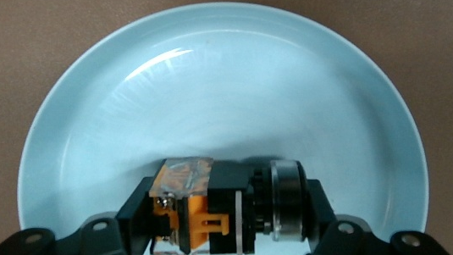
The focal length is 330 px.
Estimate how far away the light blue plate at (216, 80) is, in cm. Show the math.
True span ≈ 16.4 cm
Edges: (34, 119), (412, 121)
Apparent span = √((412 − 34)² + (121 − 119)²) = 378 px
Depth = focal length × true span / apparent span = 330 × 16.4 / 378 = 14.3 cm
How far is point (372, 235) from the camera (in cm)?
11.6
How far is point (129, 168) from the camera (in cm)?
15.7
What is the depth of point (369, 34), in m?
0.160
